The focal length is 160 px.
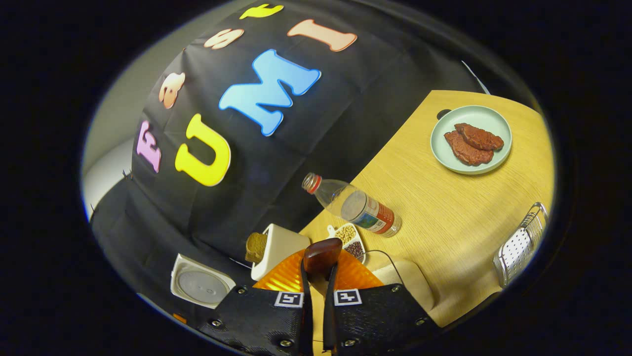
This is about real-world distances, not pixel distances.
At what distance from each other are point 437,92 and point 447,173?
1.331 ft

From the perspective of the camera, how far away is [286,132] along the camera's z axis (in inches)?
22.38

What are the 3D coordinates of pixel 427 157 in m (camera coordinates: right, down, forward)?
(0.263, -0.063, 0.313)

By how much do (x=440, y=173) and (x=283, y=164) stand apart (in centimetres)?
53.8

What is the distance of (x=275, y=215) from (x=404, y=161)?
2.003 ft

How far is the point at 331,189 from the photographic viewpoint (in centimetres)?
24.3

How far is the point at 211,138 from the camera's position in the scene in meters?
0.559

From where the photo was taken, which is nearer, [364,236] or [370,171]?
[364,236]

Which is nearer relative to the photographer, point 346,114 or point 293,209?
point 346,114

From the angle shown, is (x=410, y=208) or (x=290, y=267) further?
(x=410, y=208)

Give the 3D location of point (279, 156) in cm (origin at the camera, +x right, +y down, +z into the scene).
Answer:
(-15.1, -10.5, 61.1)

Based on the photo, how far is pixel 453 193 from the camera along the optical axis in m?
0.213

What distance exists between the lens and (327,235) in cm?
48.0

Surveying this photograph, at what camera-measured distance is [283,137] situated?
0.577 m

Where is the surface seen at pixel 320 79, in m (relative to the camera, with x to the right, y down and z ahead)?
(0.008, -0.420, 0.475)

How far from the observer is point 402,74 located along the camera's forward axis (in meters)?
0.422

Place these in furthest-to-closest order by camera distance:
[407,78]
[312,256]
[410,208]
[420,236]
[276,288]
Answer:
[407,78]
[410,208]
[420,236]
[312,256]
[276,288]

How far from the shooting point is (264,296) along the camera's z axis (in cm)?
5.8

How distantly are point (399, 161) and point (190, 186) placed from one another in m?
0.938

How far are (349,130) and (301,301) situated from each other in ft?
1.933

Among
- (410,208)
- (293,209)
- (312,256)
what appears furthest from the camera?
(293,209)

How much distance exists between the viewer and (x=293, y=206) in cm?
70.7

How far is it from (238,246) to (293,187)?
551 millimetres
